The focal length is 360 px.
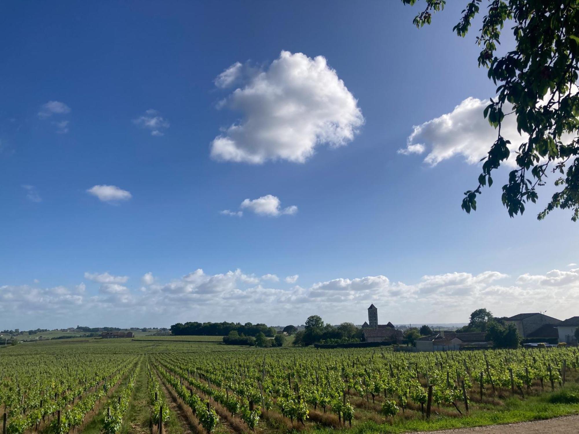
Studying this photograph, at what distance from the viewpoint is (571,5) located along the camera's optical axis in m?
4.21

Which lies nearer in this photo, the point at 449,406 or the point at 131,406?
the point at 449,406

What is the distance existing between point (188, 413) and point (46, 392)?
14.4 m

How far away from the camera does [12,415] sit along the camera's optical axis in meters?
18.8

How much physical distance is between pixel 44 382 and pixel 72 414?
76.2 feet

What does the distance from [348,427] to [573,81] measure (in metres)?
14.0

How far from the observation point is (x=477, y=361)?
33906mm

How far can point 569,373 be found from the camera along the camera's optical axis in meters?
25.7

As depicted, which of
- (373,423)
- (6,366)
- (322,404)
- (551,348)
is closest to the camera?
(373,423)

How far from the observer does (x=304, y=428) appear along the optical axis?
578 inches

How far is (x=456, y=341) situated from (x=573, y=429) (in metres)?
63.6

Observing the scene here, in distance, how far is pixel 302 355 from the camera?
5925 cm

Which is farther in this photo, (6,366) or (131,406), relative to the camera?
(6,366)

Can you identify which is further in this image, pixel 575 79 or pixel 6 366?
pixel 6 366

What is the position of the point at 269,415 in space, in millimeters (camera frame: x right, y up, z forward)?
(-919, -9322, 16953)

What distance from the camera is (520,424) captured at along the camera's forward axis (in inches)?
529

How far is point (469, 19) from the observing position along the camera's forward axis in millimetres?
6836

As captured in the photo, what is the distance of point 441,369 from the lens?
30.1 m

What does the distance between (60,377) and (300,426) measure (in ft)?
118

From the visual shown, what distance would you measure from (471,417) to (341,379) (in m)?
12.3

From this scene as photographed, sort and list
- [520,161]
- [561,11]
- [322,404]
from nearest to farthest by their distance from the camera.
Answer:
[561,11], [520,161], [322,404]

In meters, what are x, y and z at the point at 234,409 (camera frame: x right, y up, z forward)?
(-2.60, -9.09, 17.00)

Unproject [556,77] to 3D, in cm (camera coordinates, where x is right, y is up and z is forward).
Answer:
(312, 162, 421)
